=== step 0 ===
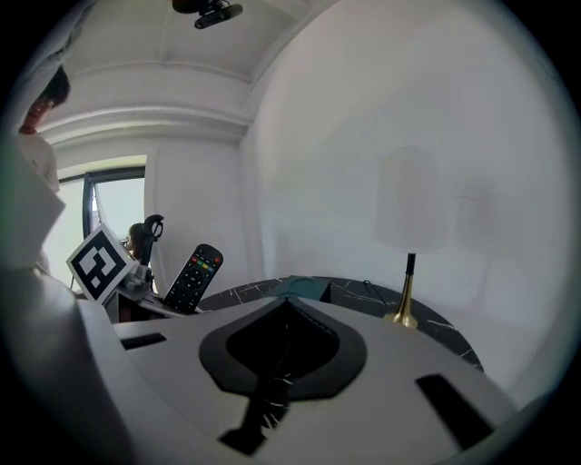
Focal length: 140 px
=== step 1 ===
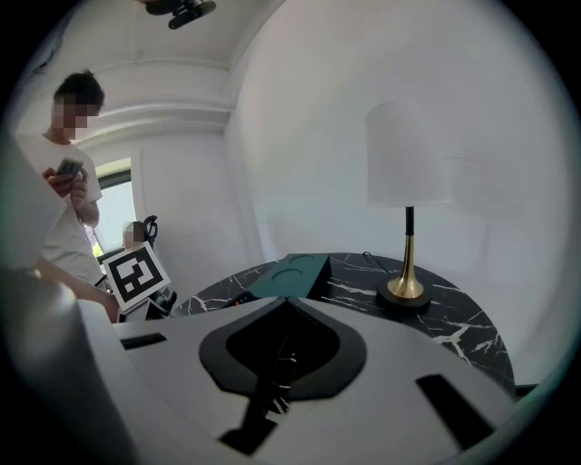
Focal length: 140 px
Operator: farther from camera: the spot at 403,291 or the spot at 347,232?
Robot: spot at 347,232
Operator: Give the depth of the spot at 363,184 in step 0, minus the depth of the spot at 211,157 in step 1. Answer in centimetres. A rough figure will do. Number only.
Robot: -84
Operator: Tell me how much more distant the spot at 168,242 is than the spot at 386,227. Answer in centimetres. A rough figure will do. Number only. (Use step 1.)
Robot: 68
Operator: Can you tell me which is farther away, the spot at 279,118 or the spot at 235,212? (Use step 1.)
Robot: spot at 235,212
